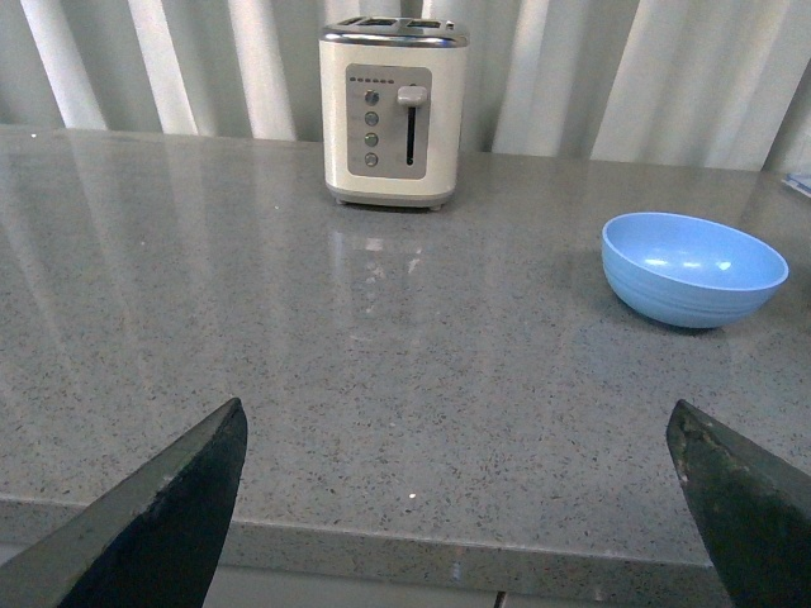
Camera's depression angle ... 32 degrees
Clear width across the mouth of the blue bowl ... 12.7 cm
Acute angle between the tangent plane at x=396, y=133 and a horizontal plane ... 87 degrees
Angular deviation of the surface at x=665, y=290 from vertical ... 15 degrees
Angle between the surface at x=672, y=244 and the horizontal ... 66 degrees
